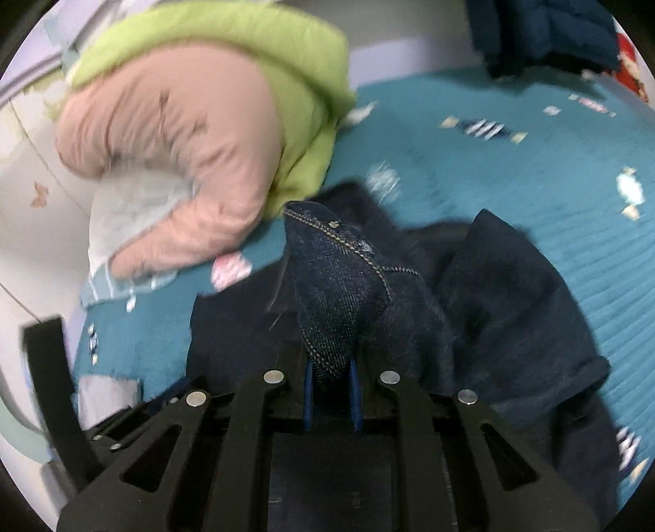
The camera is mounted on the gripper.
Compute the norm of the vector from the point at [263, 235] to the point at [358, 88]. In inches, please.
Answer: 26.2 inches
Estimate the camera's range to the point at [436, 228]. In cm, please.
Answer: 28.0 centimeters
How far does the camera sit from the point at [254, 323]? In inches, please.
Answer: 11.8 inches
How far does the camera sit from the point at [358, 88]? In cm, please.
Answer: 70.2 centimeters
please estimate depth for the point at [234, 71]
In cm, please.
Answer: 27.5 centimeters
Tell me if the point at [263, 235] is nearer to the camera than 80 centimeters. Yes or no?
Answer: yes
